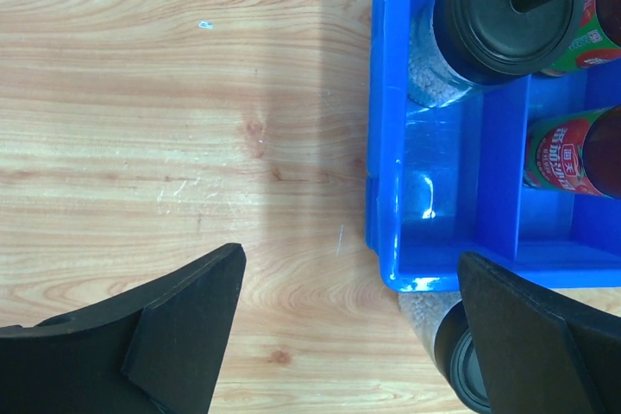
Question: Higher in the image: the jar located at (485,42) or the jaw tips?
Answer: the jar located at (485,42)

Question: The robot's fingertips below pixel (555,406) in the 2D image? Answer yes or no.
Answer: no

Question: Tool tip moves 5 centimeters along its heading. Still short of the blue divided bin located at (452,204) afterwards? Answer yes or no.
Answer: yes

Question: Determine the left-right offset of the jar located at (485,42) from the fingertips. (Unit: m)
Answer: 0.059 meters right

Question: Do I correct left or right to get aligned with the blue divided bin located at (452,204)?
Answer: right

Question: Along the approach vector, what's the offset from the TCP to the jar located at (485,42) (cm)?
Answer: 8.1 centimeters

